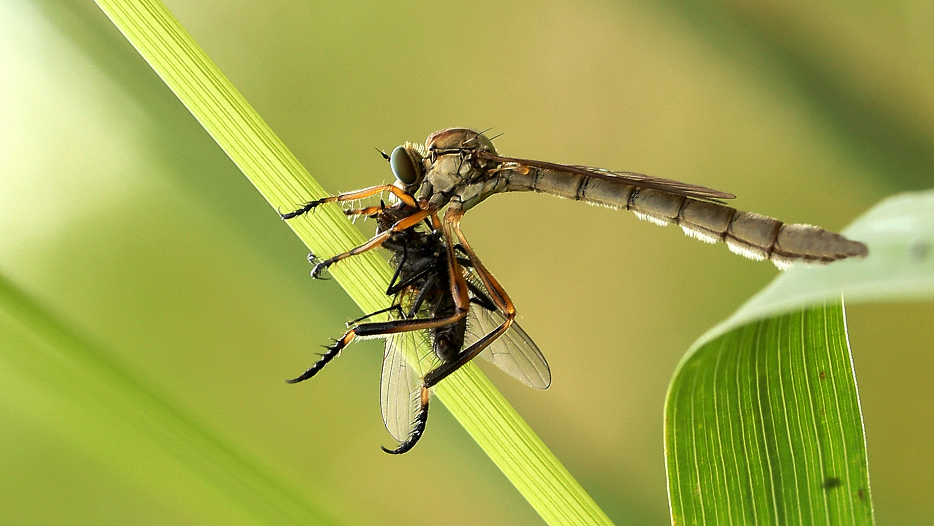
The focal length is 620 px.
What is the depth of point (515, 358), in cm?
2.0
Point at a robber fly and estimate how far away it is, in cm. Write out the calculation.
Position in the image: (473, 291)
Edge pixels: (291, 380), (861, 245)
Size in pixels = √((861 − 291)² + (380 − 245)²) = 586 px
Real size ≈ 1.8 cm
Depth = focal length × real size ÷ size in pixels = 620 × 1.8 ÷ 586 = 1.9 cm
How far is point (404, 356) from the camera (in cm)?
1.9
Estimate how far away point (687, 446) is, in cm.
1.2
